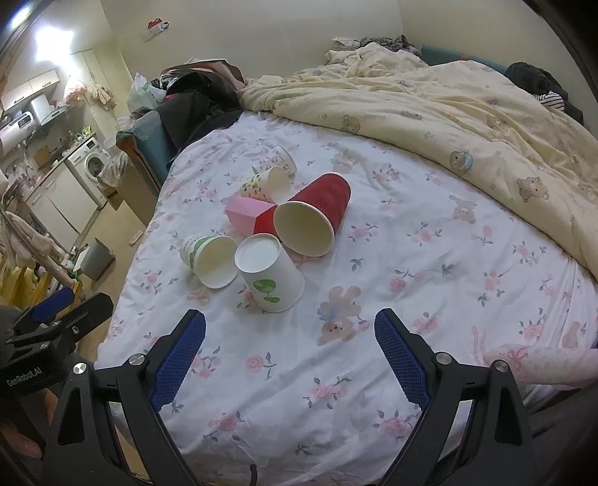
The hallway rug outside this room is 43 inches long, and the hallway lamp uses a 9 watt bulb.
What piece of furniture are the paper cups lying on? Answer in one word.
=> Bed
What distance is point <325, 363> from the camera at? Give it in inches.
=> 8.5 inches.
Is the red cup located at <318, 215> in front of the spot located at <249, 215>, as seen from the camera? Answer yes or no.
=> Yes.
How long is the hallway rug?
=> 43 inches
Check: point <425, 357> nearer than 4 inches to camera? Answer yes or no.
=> Yes.
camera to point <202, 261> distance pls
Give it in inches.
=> 11.1 inches.
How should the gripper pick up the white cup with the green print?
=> Grip it gently by its sides so the thin wall doesn't get crushed.
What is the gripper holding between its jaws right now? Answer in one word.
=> Nothing
